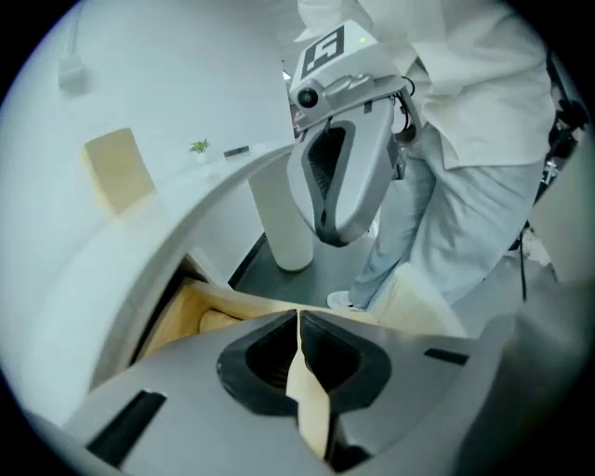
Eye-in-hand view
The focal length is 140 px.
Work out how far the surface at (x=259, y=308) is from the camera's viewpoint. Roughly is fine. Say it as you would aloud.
One hundred fifty-seven millimetres.

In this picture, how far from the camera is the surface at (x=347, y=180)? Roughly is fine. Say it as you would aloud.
Sixty-nine millimetres.

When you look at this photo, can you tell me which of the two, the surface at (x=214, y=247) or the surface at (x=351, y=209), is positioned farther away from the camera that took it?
The surface at (x=214, y=247).

